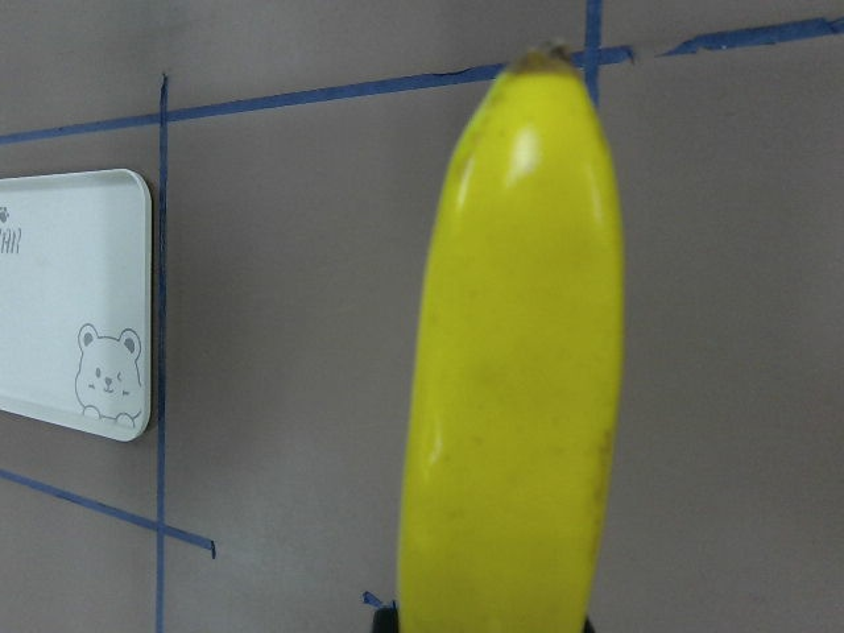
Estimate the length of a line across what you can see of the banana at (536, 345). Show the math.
Real size ~ 3.8 cm
Opposite edges: (418, 332), (623, 356)
Apparent size = sqrt((623 - 418)**2 + (356 - 332)**2) = 206 px
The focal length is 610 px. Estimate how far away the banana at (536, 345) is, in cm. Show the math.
Distance = focal length * real size / apparent size = 610 * 3.8 / 206 = 11.3 cm
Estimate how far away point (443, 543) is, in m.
0.112
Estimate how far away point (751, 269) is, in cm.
34.6
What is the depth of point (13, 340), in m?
0.708
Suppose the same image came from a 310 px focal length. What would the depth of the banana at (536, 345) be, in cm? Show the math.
Distance = focal length * real size / apparent size = 310 * 3.8 / 206 = 5.7 cm
